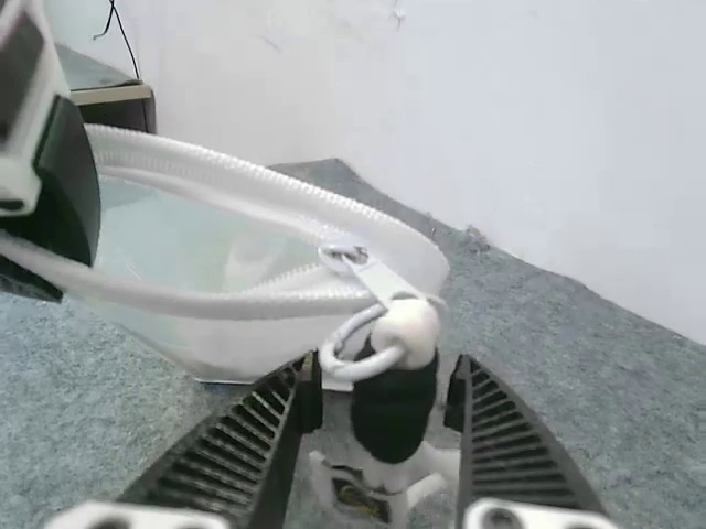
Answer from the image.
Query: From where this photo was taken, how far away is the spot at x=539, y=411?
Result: Along the camera's viewing axis, the spot at x=539, y=411 is 0.288 metres out.
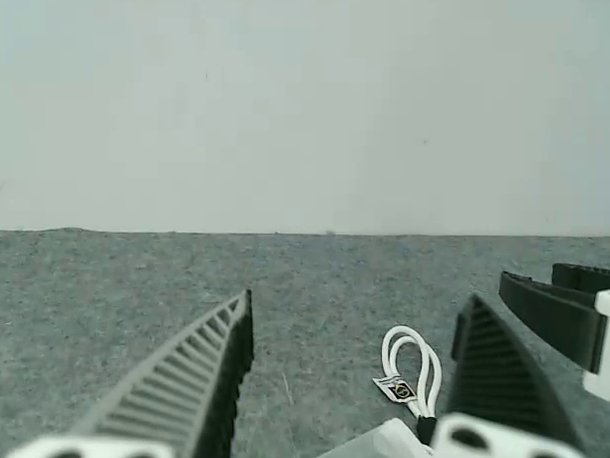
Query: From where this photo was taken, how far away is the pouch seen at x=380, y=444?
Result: Along the camera's viewing axis, the pouch seen at x=380, y=444 is 0.291 metres out.
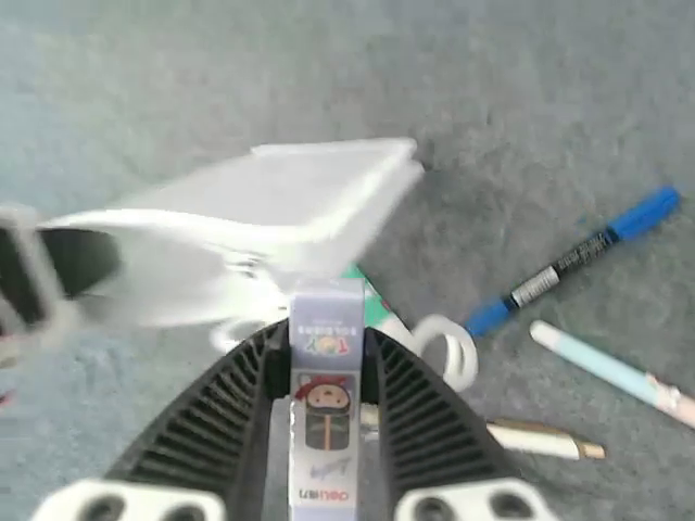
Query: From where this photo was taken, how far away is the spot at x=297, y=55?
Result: Along the camera's viewing axis, the spot at x=297, y=55 is 0.399 metres out.
